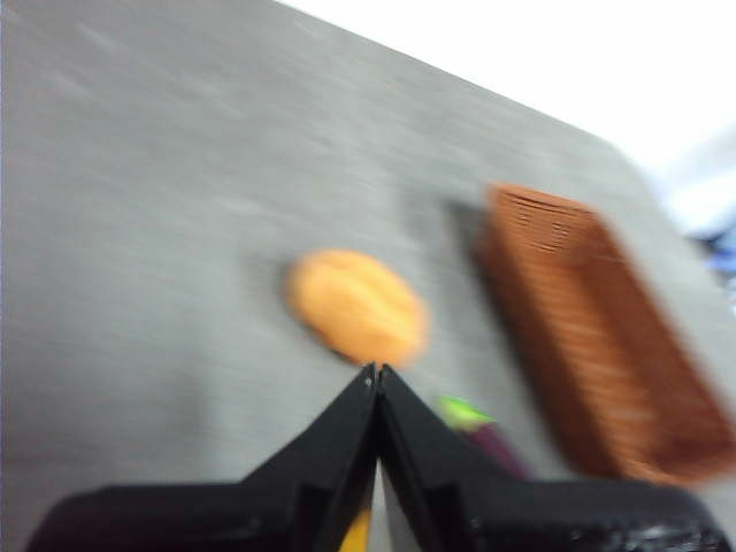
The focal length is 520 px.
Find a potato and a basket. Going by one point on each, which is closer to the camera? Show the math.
Potato: at (358, 306), depth ≈ 31.7 cm
Basket: at (587, 334), depth ≈ 51.4 cm
Comparison: 31.7 < 51.4
Closer: potato
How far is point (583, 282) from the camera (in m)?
0.568
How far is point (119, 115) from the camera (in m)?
0.384
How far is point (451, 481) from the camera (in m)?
0.078
